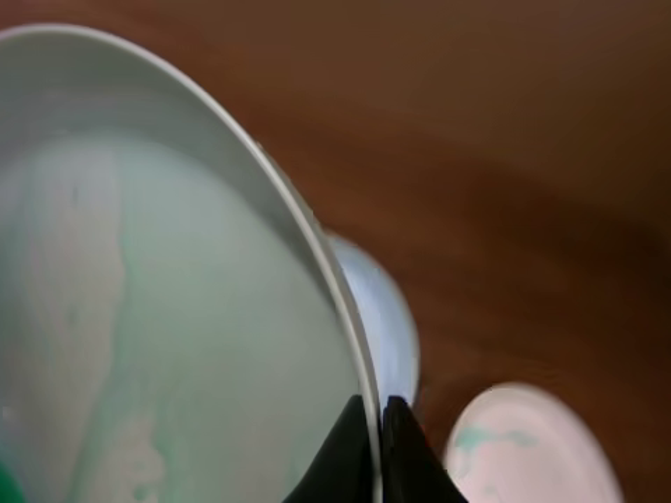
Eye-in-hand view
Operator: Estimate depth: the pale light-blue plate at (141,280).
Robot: 13.3cm
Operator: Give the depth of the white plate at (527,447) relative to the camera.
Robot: 38.8cm
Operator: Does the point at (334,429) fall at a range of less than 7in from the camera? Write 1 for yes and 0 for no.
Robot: 1
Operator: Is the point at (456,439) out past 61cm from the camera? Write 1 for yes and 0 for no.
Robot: 0
